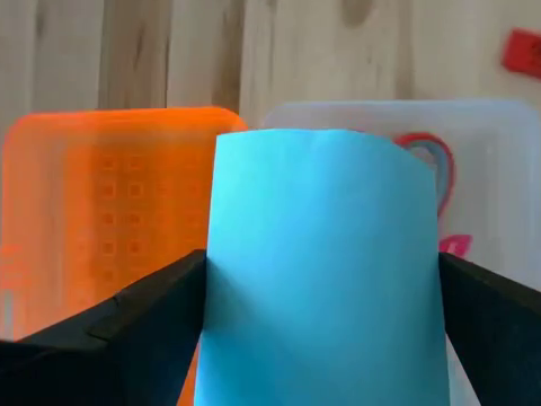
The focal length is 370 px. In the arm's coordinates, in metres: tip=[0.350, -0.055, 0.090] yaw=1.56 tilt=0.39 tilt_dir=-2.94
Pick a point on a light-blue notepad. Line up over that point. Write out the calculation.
Light-blue notepad: at (320, 265)
Where the gripper would land: (329, 269)
Offset right in the picture ≈ -0.002 m
Offset up in the picture ≈ 0.005 m
Picture right, in the arm's axes = (cos(yaw), sin(yaw)) = (cos(1.56), sin(1.56)) = (0.011, 1.000)
Picture up, in the arm's axes = (-sin(yaw), cos(yaw)) = (-1.000, 0.011)
Move = offset right × picture right + offset up × picture up = -0.002 × (0.011, 1.000) + 0.005 × (-1.000, 0.011) = (-0.005, -0.002) m
Target = tip + move = (0.350, -0.055) + (-0.005, -0.002) = (0.345, -0.057) m
Length of the move = √((-0.005)² + (-0.002)²) = 0.005 m
Lined up already (within 0.02 m)? 0.005 < 0.02, so yes
